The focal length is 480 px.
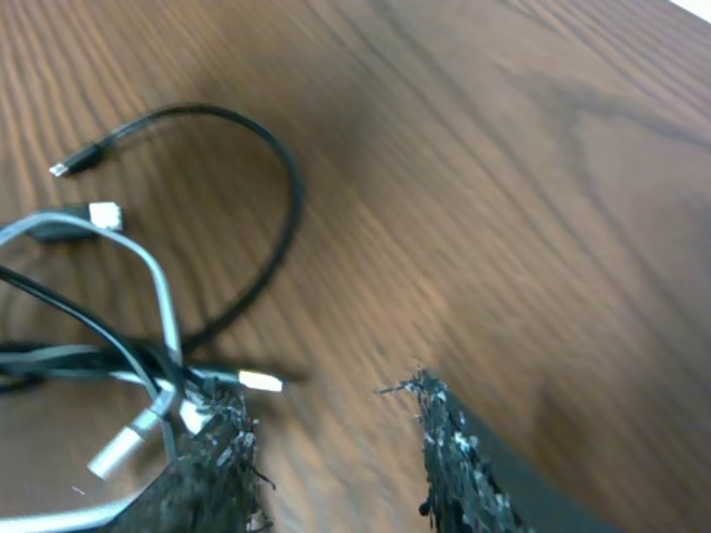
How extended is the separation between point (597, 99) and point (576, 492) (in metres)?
0.177

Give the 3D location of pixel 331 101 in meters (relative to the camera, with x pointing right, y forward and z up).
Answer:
(-0.013, 0.245, 0.085)

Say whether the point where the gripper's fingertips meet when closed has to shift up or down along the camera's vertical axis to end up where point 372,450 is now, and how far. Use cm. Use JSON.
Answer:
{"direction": "down", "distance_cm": 2.9}

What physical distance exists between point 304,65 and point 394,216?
109 mm

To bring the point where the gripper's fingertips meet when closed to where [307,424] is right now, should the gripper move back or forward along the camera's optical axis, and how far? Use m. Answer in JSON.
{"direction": "forward", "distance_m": 0.077}

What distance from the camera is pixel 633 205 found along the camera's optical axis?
0.684ft

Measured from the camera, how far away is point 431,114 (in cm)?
23.8

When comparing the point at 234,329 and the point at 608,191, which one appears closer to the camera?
the point at 234,329

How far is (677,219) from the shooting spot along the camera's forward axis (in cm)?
20.4

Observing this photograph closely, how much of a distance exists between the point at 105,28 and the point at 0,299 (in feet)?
0.601

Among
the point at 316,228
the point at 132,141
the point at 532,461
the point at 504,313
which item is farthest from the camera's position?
the point at 132,141

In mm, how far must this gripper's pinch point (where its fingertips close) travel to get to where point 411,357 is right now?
91

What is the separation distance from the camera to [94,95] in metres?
0.258

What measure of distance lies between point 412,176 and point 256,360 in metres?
0.107

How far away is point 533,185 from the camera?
0.215 meters

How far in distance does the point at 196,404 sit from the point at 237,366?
2.1cm

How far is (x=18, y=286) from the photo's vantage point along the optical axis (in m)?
0.187

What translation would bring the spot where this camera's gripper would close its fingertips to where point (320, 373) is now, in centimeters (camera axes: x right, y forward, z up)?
(-0.7, 8.6, -0.6)

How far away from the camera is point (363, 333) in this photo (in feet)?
0.614

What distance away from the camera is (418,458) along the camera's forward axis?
0.261 feet

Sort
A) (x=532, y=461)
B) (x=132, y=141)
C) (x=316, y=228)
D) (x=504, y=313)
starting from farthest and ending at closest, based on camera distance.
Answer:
(x=132, y=141)
(x=316, y=228)
(x=504, y=313)
(x=532, y=461)

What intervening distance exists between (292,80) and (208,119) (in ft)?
0.162

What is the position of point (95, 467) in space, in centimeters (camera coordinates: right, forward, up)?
(-9.4, 16.7, -7.3)

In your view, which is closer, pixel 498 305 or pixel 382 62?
pixel 498 305

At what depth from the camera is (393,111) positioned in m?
0.240

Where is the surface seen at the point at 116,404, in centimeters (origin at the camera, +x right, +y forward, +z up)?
(-9.2, 17.7, -5.3)
